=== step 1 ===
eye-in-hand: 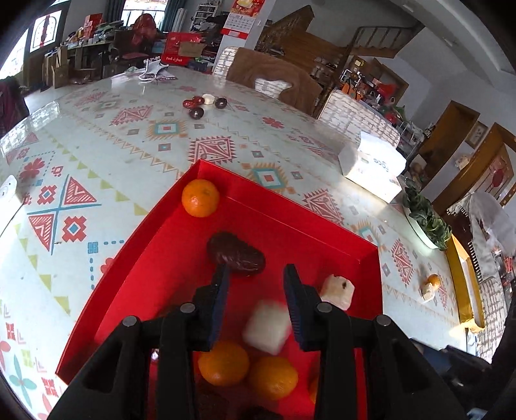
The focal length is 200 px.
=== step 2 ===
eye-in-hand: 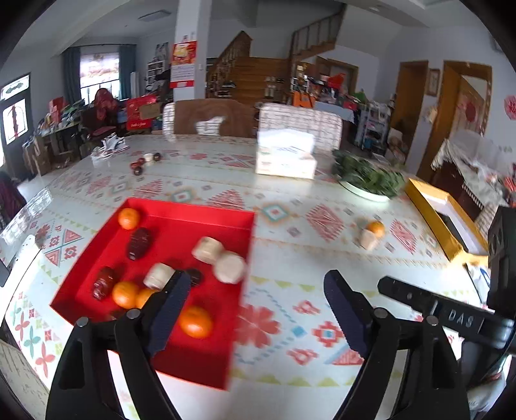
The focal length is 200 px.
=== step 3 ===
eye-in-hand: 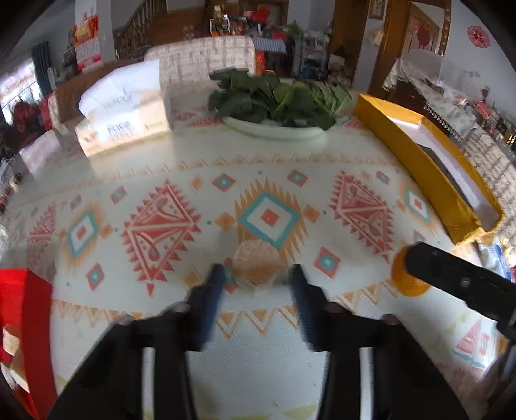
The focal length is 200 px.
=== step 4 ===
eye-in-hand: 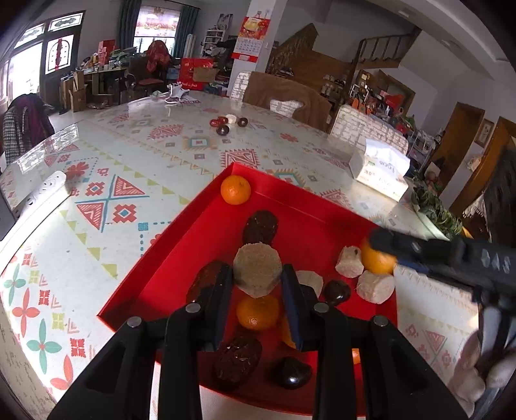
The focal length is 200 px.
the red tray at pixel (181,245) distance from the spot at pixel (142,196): 96 mm
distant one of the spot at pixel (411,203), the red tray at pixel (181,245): The spot at pixel (411,203)
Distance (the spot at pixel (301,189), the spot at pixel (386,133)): 832 mm
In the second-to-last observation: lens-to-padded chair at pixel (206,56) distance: 519 mm
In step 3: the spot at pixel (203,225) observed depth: 153 mm
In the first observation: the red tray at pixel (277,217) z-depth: 220 mm
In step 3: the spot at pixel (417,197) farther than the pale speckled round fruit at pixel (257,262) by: 72 mm
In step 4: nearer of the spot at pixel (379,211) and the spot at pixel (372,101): The spot at pixel (379,211)
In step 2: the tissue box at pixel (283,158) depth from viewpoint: 436 mm
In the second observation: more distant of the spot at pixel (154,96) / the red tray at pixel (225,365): The spot at pixel (154,96)
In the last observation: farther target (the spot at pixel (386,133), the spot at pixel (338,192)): The spot at pixel (386,133)
